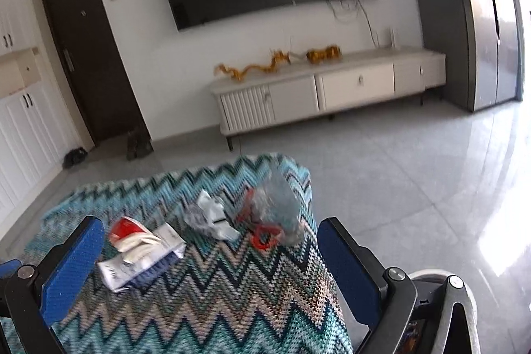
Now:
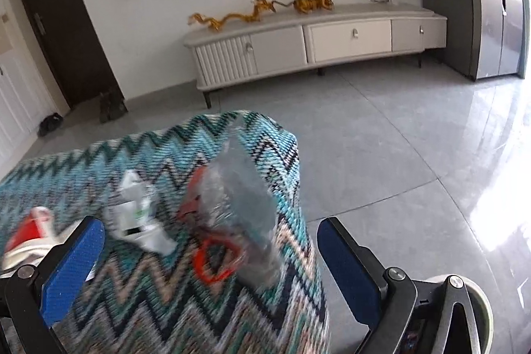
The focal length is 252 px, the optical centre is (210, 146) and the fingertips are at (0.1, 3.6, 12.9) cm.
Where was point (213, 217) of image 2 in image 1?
[262, 214]
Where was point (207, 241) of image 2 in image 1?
[258, 229]
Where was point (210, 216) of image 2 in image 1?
[261, 214]
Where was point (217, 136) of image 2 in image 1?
[256, 171]
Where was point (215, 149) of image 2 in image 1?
[255, 179]
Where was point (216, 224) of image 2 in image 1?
[264, 219]
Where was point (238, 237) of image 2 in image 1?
[277, 225]
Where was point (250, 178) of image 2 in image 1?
[284, 191]
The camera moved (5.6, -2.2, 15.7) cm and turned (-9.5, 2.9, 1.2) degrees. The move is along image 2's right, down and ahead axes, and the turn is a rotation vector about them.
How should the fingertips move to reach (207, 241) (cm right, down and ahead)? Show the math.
Same point in image 1: (258, 229)
Lens distortion: small
Corrected for the turn = (258, 229) rotated by (9.5, -2.9, -1.2) degrees = (245, 183)
Parallax in y = 183 - 241 = -58 px
Pixels from centre = 183 - 146 = 37 px
Depth = (focal length · move down - pixels from centre · move ahead) / parallax = (252 · (-2.2) - 37 · 15.7) / (-58) = (-554.4 - 580.9) / (-58) = -1135.3 / (-58) = 19.6 cm
Right of the camera ≈ -0.3 cm
Down from the camera ≈ 7.8 cm
From the fingertips = (right, down, depth) - fingertips = (-0.3, 7.8, 19.6) - (0.1, 3.6, 12.9) = (-0.4, 4.2, 6.7) cm
Between the fingers? no
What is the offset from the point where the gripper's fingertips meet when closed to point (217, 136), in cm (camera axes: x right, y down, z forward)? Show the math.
Same point in image 1: (256, 171)
Lens distortion: small
Corrected for the turn = (256, 171) rotated by (9.5, -2.9, -1.2) degrees = (243, 128)
Parallax in x = 243 - 217 = 26 px
Pixels from centre = 243 - 210 = 33 px
Depth = (focal length · move right - pixels from centre · move ahead) / parallax = (252 · 5.6 - 33 · 15.7) / 26 = (1411.2 - 518.1) / 26 = 893.1 / 26 = 34.4 cm
Right of the camera = (x - centre x) · depth / focal length = (217 - 210) · 34.4 / 252 = 1.0 cm
Down from the camera = (y - centre y) · depth / focal length = (136 - 146) · 34.4 / 252 = -1.4 cm
From the fingertips = (right, down, depth) - fingertips = (1.0, -1.4, 34.4) - (0.1, 3.6, 12.9) = (0.9, -5.0, 21.5) cm
Between the fingers? no
